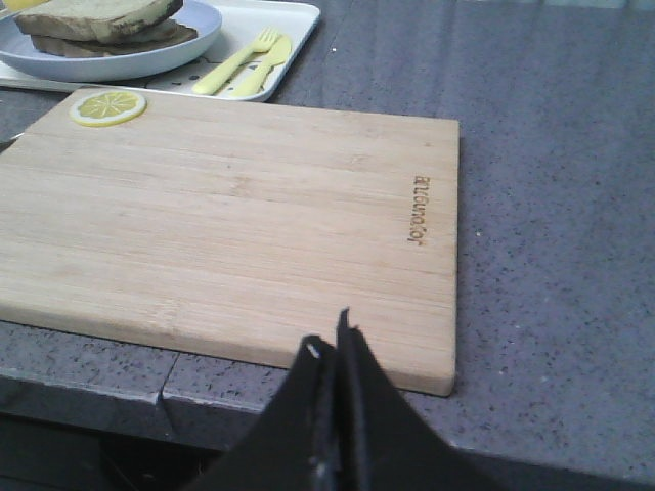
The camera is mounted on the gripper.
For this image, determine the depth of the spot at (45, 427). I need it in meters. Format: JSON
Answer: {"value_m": 0.278}
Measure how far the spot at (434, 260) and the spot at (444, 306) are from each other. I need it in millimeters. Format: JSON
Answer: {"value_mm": 34}
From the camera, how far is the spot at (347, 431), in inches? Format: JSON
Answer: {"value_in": 3.4}
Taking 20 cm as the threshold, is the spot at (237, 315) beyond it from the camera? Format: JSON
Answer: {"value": true}
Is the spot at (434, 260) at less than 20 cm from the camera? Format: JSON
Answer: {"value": false}
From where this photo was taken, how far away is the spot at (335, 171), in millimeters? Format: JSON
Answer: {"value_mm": 350}
